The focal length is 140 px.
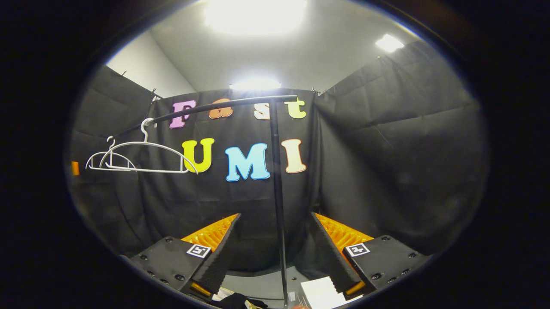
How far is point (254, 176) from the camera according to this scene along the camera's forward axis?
3.324 ft

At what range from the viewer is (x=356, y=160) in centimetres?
73.6

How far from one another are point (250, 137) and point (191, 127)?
563mm

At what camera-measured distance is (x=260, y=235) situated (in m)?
0.930

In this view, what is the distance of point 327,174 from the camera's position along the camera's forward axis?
92.4 centimetres

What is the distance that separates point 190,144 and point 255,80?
6.747ft

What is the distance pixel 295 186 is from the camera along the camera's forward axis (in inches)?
40.05

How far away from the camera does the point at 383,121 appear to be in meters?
0.514

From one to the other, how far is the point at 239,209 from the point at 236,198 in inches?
4.00

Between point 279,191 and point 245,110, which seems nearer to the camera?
point 279,191

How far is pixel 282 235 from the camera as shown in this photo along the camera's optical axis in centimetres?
27.6

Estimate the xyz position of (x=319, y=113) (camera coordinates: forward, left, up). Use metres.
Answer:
(1.129, -0.384, 0.447)

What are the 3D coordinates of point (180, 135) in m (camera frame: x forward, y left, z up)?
(1.008, 0.873, 0.225)

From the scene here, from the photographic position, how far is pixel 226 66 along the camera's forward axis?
1.747 meters

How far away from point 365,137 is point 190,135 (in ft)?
4.299

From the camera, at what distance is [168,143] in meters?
0.974

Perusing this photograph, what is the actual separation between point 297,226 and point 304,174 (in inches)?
19.83

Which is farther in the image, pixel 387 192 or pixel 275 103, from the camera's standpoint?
pixel 387 192

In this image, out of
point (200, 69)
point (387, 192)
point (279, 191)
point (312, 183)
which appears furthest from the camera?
point (200, 69)

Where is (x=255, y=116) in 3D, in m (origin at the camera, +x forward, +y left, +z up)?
(1.114, 0.177, 0.393)

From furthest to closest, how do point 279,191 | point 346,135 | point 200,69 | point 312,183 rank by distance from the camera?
point 200,69 > point 312,183 > point 346,135 > point 279,191

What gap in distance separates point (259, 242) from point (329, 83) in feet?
10.227

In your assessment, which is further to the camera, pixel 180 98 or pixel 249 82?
pixel 249 82
